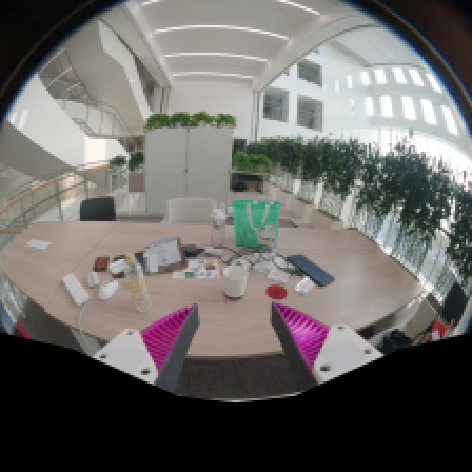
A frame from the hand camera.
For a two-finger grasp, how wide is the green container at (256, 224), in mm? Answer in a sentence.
The green container at (256, 224) is roughly 232mm across.
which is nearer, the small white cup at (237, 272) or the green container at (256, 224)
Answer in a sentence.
In the comparison between the small white cup at (237, 272) and the green container at (256, 224), the closer to the camera is the small white cup.
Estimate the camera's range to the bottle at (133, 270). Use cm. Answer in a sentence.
The bottle at (133, 270) sits 48.4cm from the camera.
